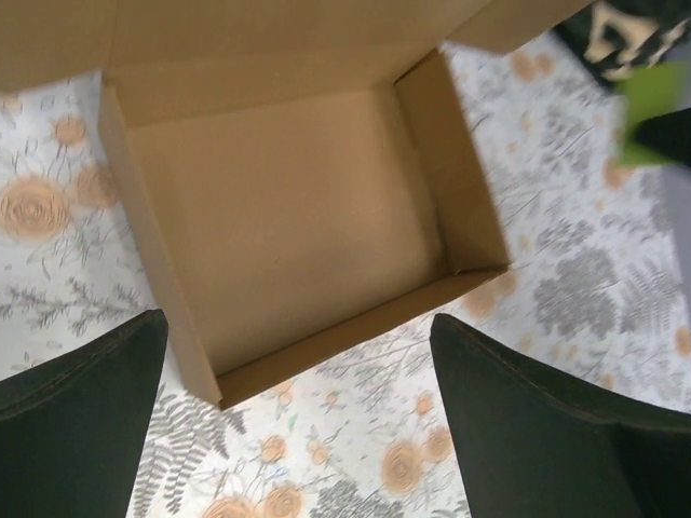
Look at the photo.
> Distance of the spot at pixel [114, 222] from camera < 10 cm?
Nope
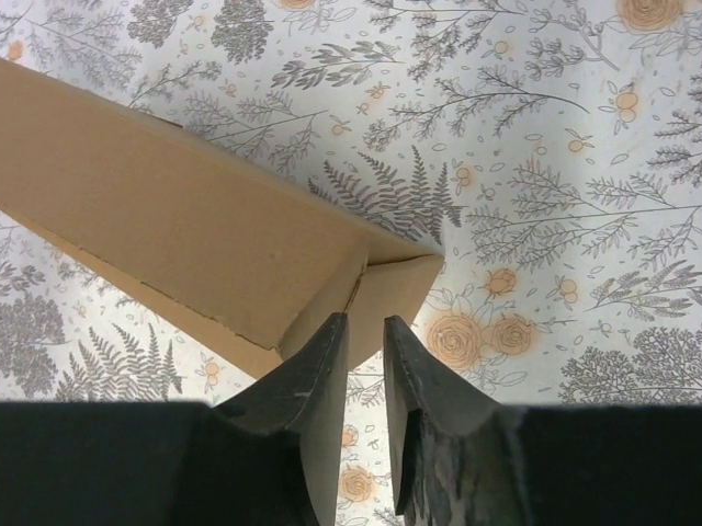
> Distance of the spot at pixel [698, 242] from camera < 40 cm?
Yep
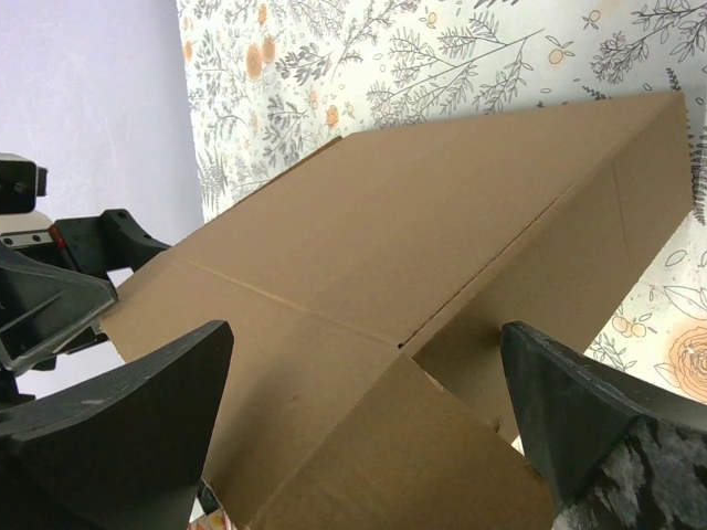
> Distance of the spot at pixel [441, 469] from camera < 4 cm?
Nope
